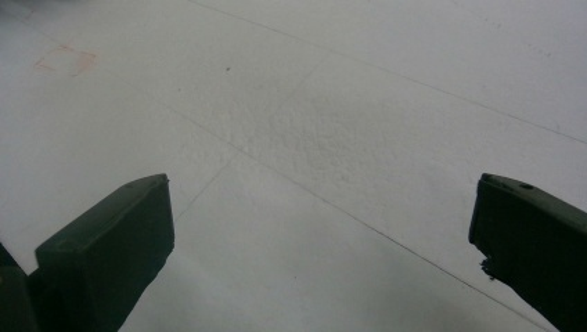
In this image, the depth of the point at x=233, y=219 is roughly 14.7cm.
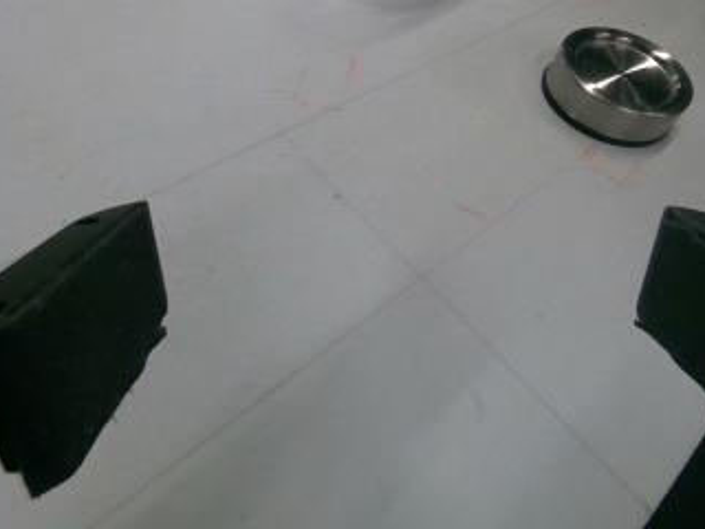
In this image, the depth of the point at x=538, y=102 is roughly 24.9cm.
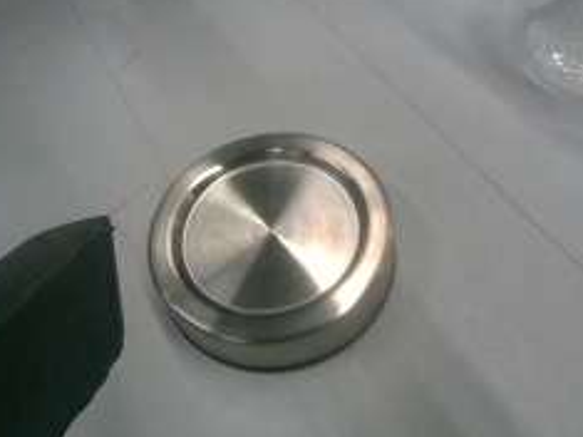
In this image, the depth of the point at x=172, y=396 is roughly 15.4cm.
